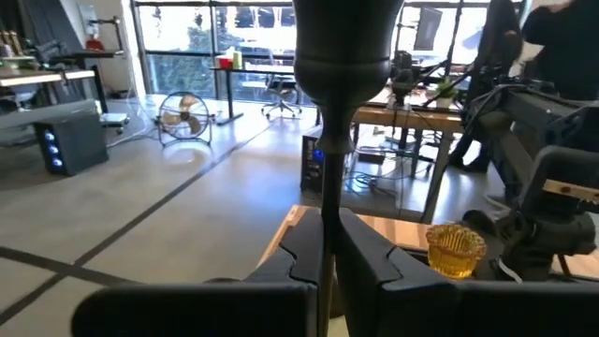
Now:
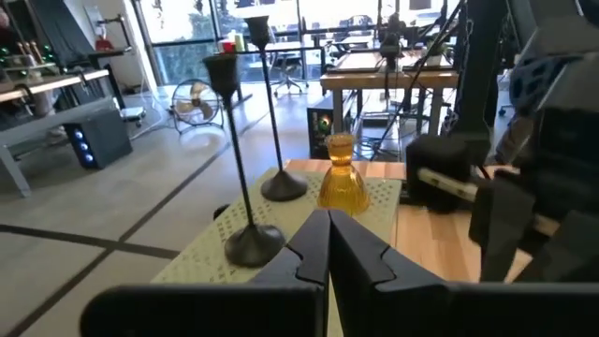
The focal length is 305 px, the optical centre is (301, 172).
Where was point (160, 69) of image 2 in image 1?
[151, 77]
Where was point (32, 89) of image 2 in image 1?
[3, 81]
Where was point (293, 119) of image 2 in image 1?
[283, 143]
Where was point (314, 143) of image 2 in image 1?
[306, 173]
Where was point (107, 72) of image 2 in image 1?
[92, 73]
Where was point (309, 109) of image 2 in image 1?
[305, 137]
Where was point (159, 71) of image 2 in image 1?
[150, 79]
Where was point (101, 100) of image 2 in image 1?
[81, 102]
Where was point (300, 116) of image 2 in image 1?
[291, 141]
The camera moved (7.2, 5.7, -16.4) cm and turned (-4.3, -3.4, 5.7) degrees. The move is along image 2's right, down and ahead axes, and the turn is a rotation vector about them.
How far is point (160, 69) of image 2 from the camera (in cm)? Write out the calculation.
Same point in image 1: (151, 77)
Lens distortion: small
Without the rotation = (151, 77) rotated by (4.3, 3.4, -5.7) degrees = (160, 69)
Parallax in x = 160 - 160 = 0 px, too small to triangulate
Estimated depth ≈ 506.7 cm
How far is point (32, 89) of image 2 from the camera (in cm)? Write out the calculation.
Same point in image 1: (3, 81)
Lens distortion: small
Without the rotation = (3, 81) rotated by (4.3, 3.4, -5.7) degrees = (23, 90)
Parallax in x = 23 - 32 = -9 px, too small to triangulate
Estimated depth ≈ 274.9 cm
